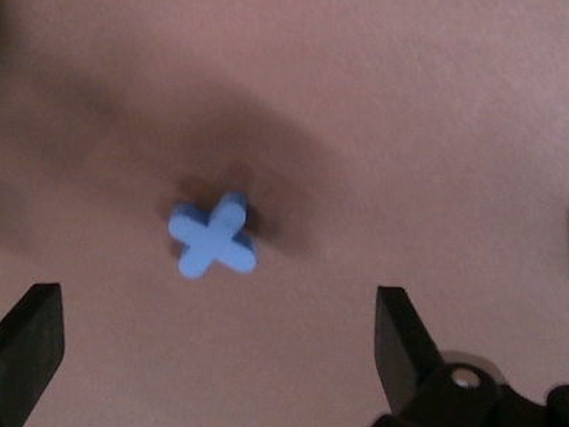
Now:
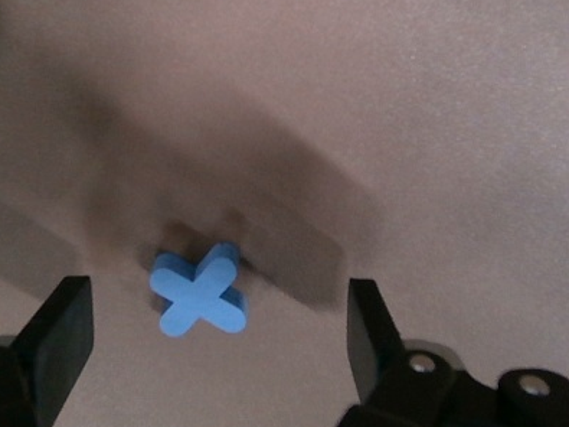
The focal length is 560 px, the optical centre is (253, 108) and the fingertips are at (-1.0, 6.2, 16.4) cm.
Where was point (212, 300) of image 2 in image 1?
[225, 242]
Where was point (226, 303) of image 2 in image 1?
[238, 245]
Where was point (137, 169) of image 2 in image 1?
[149, 143]
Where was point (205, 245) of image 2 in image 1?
[216, 194]
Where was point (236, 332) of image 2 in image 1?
[248, 272]
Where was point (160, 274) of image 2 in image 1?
[177, 222]
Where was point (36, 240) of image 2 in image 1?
[54, 206]
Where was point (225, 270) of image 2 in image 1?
[235, 215]
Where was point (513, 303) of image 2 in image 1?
[494, 239]
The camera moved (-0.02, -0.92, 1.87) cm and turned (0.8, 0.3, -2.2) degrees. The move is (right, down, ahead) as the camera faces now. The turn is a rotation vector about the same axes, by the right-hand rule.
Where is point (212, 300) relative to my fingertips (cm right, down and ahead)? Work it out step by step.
Match in image 1: (225, 242)
Lens distortion: small
Corrected for the turn = (225, 242) rotated by (-0.8, -0.3, 2.2) degrees = (217, 249)
Disparity in y = 249 - 300 = -51 px
Pixels from centre = 249 - 108 = 141 px
Depth = (focal length * move down - pixels from centre * move ahead) / disparity = (560 * (-0.92) - 141 * 1.87) / (-51) = (-515.2 - 263.67) / (-51) = -778.87 / (-51) = 15.3 cm
Right of the camera = (x - centre x) * depth / focal length = (212 - 253) * 15.3 / 560 = -1.1 cm
Down from the camera = (y - centre y) * depth / focal length = (300 - 108) * 15.3 / 560 = 5.2 cm
Offset = (right, down, depth) - fingertips = (-1.1, 5.2, 15.3) - (-1.0, 6.2, 16.4) = (-0.1, -1.0, -1.1) cm
Between the fingers? maybe
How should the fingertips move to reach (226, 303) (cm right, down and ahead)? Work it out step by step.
Match in image 1: (238, 245)
Lens distortion: small
Corrected for the turn = (238, 245) rotated by (-0.8, -0.3, 2.2) degrees = (230, 253)
Disparity in y = 253 - 303 = -50 px
Pixels from centre = 253 - 108 = 145 px
Depth = (focal length * move down - pixels from centre * move ahead) / disparity = (560 * (-0.92) - 145 * 1.87) / (-50) = (-515.2 - 271.15) / (-50) = -786.35 / (-50) = 15.7 cm
Right of the camera = (x - centre x) * depth / focal length = (226 - 253) * 15.7 / 560 = -0.8 cm
Down from the camera = (y - centre y) * depth / focal length = (303 - 108) * 15.7 / 560 = 5.5 cm
Offset = (right, down, depth) - fingertips = (-0.8, 5.5, 15.7) - (-1.0, 6.2, 16.4) = (0.2, -0.7, -0.7) cm
Between the fingers? yes
